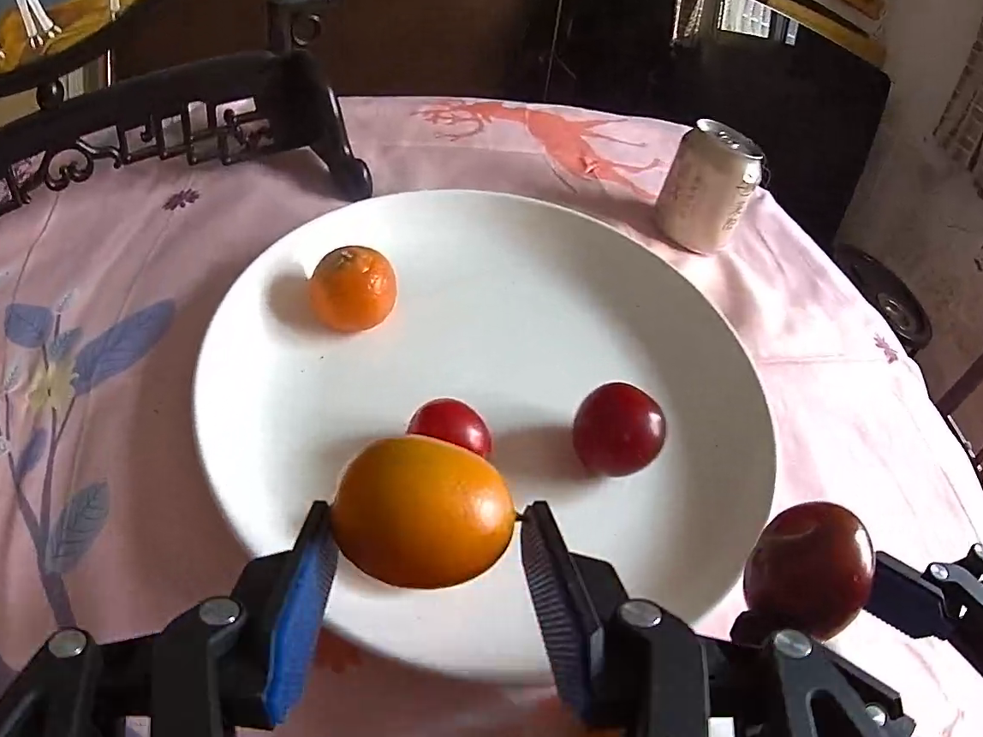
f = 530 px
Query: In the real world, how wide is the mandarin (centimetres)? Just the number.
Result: 4.1
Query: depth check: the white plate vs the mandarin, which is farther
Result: white plate
